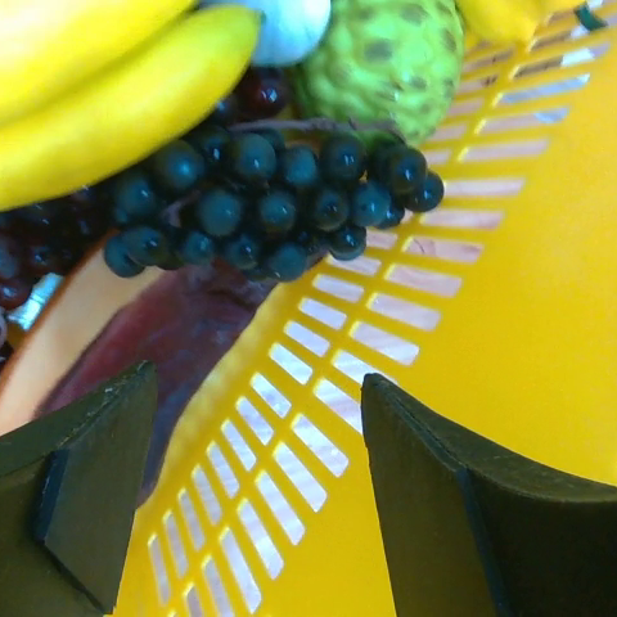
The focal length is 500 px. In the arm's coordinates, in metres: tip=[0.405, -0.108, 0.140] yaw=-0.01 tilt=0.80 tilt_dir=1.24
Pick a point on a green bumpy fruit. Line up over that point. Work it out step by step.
Green bumpy fruit: at (386, 63)
Spot straight below the gripper: (197, 327)
Error right in the picture ≈ 0.062 m
Error up in the picture ≈ 0.110 m
Picture right, in the arm's axes = (cos(yaw), sin(yaw)) = (cos(-0.01), sin(-0.01)) = (1.000, -0.010)
Picture up, in the arm's axes = (-sin(yaw), cos(yaw)) = (0.010, 1.000)
Move = error right × picture right + error up × picture up = 0.062 × (1.000, -0.010) + 0.110 × (0.010, 1.000) = (0.063, 0.109) m
New position = tip + move = (0.405, -0.108) + (0.063, 0.109) = (0.468, 0.001) m
Length of the move = √(0.063² + 0.109²) = 0.126 m
Lined up already (within 0.02 m)? 0.126 ≥ 0.02, so no
